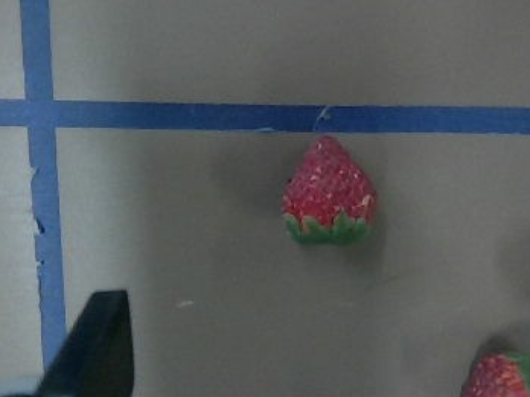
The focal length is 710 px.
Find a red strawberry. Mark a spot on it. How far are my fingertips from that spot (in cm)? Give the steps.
Where the fingertips would meet: at (342, 311), depth ≈ 15.9 cm
Red strawberry: at (331, 198), depth ≈ 22.8 cm
Forward = object depth - fingertip depth = 22.8 - 15.9 = 6.9 cm
Right of the fingertips ≈ 0.1 cm
Down from the fingertips ≈ -2.0 cm
Distance = √(forward² + right² + down²) = √(6.9² + 0.1² + (-2.0)²) = 7.2 cm
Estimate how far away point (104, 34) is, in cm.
24.2
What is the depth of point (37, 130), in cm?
25.0
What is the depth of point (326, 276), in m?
0.26
